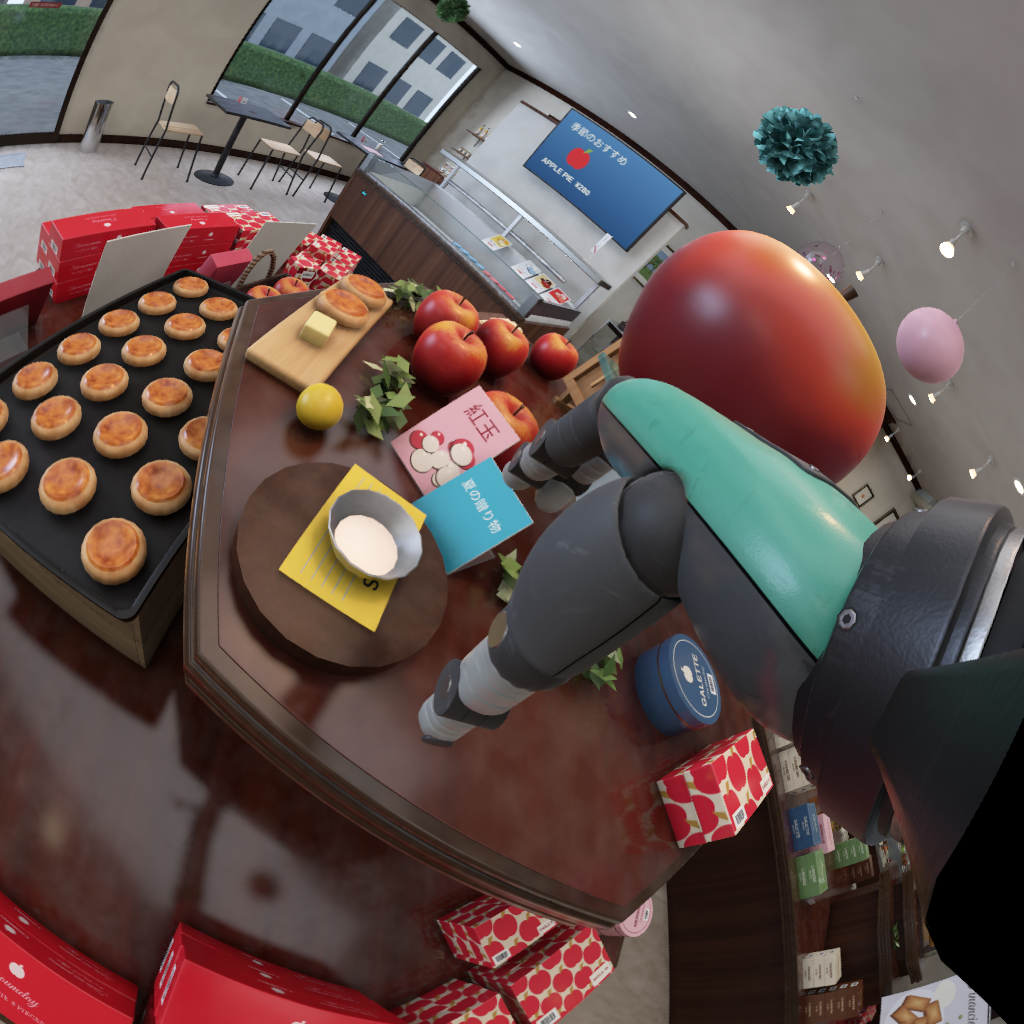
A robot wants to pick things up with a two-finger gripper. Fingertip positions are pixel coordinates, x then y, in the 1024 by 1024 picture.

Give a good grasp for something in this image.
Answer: [[353, 433], [403, 412]]

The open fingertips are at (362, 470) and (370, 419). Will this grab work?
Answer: No

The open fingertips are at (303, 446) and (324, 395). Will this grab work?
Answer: Yes

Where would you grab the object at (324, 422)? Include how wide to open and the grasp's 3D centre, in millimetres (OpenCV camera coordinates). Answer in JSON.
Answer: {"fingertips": [[283, 403], [346, 430]], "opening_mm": 66, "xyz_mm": [-180, -86, 368]}

